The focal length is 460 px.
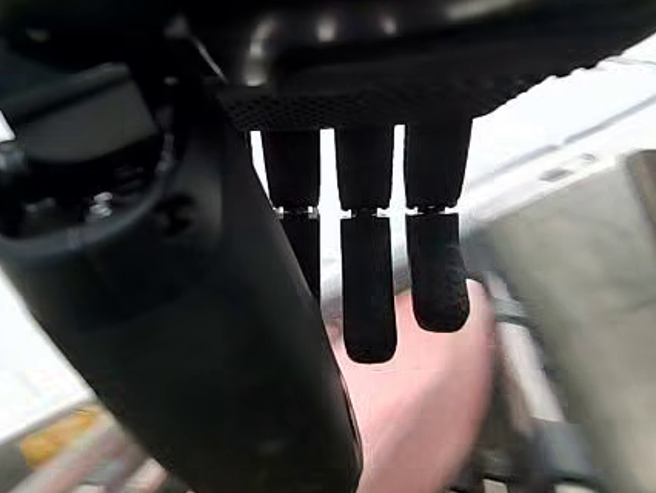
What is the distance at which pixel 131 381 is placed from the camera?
0.175 feet

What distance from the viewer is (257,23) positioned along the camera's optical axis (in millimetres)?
49

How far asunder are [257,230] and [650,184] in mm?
244

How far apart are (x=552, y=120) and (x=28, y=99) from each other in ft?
1.320

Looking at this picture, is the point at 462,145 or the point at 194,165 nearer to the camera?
the point at 194,165

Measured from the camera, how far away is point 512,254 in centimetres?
25.8

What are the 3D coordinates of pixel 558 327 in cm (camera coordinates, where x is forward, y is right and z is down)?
(25.8, 12.9, 4.5)

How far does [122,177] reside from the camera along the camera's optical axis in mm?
51

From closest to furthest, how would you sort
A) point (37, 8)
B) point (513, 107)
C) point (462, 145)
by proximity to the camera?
point (37, 8), point (462, 145), point (513, 107)

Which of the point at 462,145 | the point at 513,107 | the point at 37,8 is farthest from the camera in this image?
the point at 513,107

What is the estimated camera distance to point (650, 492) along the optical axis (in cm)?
26.4

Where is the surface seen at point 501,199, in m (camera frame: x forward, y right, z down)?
(0.277, 0.104, -0.028)

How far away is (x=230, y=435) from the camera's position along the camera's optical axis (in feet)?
0.198

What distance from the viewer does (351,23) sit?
4.9 centimetres

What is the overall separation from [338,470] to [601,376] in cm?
24.1

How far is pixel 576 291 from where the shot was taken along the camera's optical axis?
25.2 centimetres

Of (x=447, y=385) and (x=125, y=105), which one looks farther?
(x=447, y=385)

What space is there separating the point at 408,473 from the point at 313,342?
87 mm

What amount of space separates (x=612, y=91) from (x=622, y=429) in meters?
0.252

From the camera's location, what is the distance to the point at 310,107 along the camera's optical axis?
0.073 m

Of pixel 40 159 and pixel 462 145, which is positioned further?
pixel 462 145

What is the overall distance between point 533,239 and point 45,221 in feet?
0.818

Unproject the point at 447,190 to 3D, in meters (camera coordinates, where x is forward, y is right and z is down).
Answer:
(0.124, 0.032, -0.015)
